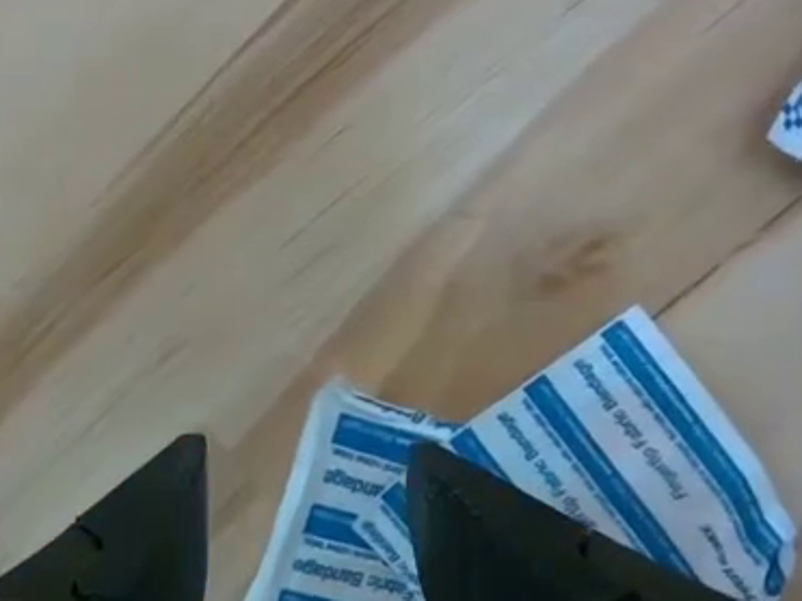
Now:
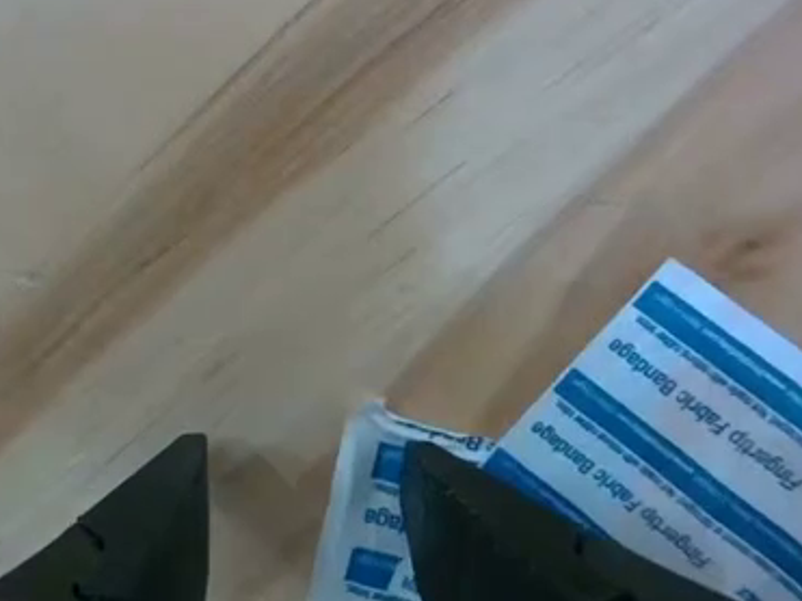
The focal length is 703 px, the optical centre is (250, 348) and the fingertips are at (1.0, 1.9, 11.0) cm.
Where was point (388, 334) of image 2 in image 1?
[303, 324]
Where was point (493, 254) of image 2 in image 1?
[383, 261]
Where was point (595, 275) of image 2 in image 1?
[466, 276]
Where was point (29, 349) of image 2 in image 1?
[16, 344]
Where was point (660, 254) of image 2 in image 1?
[514, 257]
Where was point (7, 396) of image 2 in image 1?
[1, 382]
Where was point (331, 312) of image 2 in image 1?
[257, 307]
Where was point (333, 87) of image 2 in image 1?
[250, 131]
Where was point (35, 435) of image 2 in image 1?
[25, 413]
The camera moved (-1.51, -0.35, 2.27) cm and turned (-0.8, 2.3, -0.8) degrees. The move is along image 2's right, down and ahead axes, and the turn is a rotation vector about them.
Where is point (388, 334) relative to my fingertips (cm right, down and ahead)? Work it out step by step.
Same point in image 1: (303, 324)
Lens distortion: small
Without the rotation = (303, 324) rotated by (0.8, -2.3, 0.8) degrees = (275, 315)
Shift in x = 275 - 388 = -113 px
Pixels from centre = 275 - 250 = 25 px
Depth = (focal length × move right - pixels from centre × move ahead) / shift = (703 × (-1.51) - 25 × 2.27) / (-113) = (-1061.53 - 56.75) / (-113) = -1118.28 / (-113) = 9.9 cm
Right of the camera = (x - centre x) × depth / focal length = (388 - 250) × 9.9 / 703 = 1.9 cm
Down from the camera = (y - centre y) × depth / focal length = (334 - 348) × 9.9 / 703 = -0.2 cm
From the fingertips = (right, down, depth) - fingertips = (1.9, -0.2, 9.9) - (1.0, 1.9, 11.0) = (0.9, -2.1, -1.1) cm
Between the fingers? no
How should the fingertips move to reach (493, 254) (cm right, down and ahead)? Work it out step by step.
Same point in image 1: (383, 261)
Lens distortion: small
Without the rotation = (383, 261) rotated by (0.8, -2.3, 0.8) degrees = (355, 253)
Shift in x = 355 - 493 = -138 px
Pixels from centre = 355 - 250 = 105 px
Depth = (focal length × move right - pixels from centre × move ahead) / shift = (703 × (-1.51) - 105 × 2.27) / (-138) = (-1061.53 - 238.35) / (-138) = -1299.88 / (-138) = 9.4 cm
Right of the camera = (x - centre x) × depth / focal length = (493 - 250) × 9.4 / 703 = 3.2 cm
Down from the camera = (y - centre y) × depth / focal length = (254 - 348) × 9.4 / 703 = -1.3 cm
From the fingertips = (right, down, depth) - fingertips = (3.2, -1.3, 9.4) - (1.0, 1.9, 11.0) = (2.2, -3.2, -1.6) cm
Between the fingers? no
